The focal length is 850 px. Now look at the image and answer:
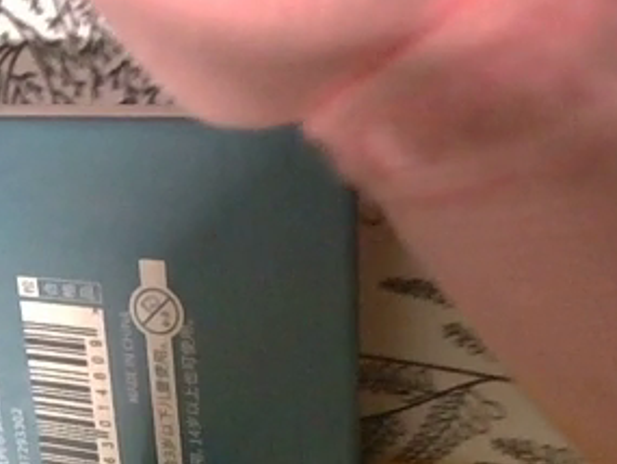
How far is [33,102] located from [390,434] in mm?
55

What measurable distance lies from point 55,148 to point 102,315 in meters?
0.02

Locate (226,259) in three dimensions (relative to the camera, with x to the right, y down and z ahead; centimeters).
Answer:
(-0.8, 0.2, 8.0)

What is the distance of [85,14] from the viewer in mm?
89

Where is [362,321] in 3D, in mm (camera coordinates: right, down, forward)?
(6, 9, 91)

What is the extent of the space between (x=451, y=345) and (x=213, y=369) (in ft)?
0.08

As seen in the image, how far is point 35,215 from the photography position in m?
0.08

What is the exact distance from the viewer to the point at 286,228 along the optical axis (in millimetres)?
77

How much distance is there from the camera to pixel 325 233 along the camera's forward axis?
0.08m

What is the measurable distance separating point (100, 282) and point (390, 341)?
31mm

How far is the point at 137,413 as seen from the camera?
0.09 meters

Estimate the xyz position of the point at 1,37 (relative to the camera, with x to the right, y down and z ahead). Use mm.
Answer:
(-35, -22, 93)

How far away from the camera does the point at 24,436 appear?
9.3 centimetres

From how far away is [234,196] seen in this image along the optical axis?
0.08 meters

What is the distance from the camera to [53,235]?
0.08 metres

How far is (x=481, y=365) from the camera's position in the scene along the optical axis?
0.292ft

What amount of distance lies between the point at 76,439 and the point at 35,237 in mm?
23
